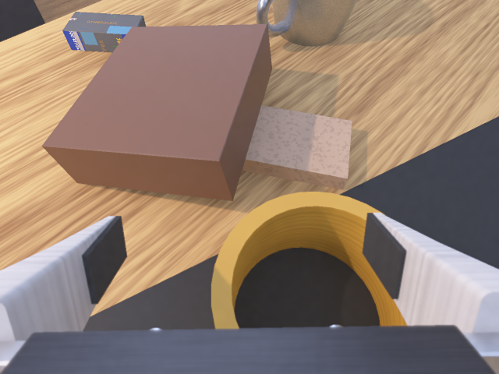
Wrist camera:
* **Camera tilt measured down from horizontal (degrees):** 56
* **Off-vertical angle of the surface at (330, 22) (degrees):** 8
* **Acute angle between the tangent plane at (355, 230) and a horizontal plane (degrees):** 90
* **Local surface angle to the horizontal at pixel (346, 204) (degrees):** 0
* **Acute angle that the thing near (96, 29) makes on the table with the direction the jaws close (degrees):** 5
